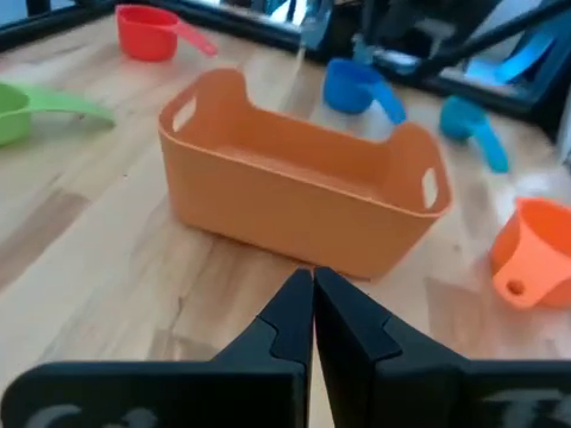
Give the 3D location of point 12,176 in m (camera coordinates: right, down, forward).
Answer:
(-0.229, -0.031, 0.315)

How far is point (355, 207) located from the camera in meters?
0.25

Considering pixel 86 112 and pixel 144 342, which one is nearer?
pixel 144 342

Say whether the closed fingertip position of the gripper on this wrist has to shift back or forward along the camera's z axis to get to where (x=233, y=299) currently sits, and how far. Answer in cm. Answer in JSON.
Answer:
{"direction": "forward", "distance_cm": 15.4}

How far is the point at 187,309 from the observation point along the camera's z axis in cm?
24.9

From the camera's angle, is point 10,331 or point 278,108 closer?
point 10,331

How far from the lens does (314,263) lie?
297 millimetres

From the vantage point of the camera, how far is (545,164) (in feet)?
1.96

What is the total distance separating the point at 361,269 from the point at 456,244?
0.14 meters

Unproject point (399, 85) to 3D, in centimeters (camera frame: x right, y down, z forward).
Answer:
(20.4, -23.2, 69.6)

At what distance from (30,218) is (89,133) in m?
0.14

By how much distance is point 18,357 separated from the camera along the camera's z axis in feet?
0.66

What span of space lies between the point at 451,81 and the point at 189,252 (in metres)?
0.61

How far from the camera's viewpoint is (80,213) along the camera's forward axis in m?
0.30

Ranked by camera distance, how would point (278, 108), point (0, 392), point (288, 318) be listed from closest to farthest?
point (288, 318)
point (0, 392)
point (278, 108)

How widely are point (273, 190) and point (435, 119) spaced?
449 mm

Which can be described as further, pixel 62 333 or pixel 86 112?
pixel 86 112

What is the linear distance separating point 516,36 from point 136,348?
2.408 feet

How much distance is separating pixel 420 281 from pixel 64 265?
0.27 meters

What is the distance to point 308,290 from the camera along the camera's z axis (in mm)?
88

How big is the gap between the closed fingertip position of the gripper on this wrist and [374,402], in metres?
0.05

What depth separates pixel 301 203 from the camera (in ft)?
0.84

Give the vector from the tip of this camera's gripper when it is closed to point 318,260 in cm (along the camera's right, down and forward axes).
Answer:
(1.7, 1.6, 18.3)

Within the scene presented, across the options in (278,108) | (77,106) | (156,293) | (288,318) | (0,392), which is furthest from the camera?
(278,108)

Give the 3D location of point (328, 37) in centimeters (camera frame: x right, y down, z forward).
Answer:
(5.5, -22.6, 49.4)

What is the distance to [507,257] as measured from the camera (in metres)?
0.33

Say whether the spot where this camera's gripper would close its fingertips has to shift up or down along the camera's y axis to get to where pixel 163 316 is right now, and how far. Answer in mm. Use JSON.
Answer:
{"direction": "down", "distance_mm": 45}
